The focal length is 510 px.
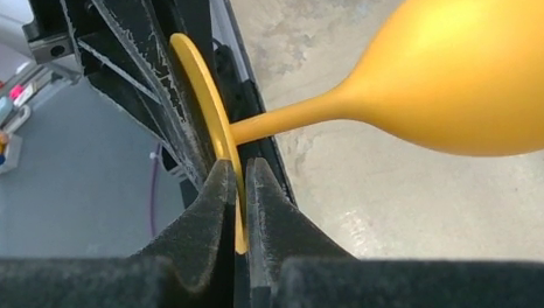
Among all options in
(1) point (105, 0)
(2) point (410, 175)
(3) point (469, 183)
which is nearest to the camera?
(1) point (105, 0)

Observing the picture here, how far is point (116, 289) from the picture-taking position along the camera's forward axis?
0.108ft

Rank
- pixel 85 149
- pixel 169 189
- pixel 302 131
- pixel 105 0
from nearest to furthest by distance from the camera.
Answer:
pixel 105 0 → pixel 302 131 → pixel 169 189 → pixel 85 149

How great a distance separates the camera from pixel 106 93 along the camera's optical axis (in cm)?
20.9

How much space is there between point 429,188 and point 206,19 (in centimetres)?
33.0

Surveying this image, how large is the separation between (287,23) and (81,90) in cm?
39.2

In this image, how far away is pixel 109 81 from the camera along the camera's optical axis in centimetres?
20.7

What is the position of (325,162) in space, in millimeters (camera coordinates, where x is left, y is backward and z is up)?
(-53, -521, -8)

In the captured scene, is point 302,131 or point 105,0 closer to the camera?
point 105,0

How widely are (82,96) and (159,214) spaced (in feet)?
1.008

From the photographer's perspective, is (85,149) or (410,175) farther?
(85,149)

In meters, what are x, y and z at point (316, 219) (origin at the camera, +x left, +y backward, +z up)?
(-0.043, -0.506, -0.064)

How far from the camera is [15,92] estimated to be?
3.033ft

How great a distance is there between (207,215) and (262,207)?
0.039 feet

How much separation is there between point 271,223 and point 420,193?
38.5 centimetres

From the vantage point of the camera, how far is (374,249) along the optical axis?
0.463 meters

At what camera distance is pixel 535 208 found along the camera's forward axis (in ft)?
1.326

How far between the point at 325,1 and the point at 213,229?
54.4 centimetres

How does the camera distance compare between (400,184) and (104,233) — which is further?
(104,233)

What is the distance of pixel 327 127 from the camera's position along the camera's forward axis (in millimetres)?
535

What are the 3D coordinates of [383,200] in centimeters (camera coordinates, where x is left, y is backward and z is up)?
(-10.1, -47.4, -4.1)

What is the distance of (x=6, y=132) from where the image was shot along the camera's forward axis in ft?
2.819

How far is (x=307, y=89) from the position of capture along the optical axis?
0.565m
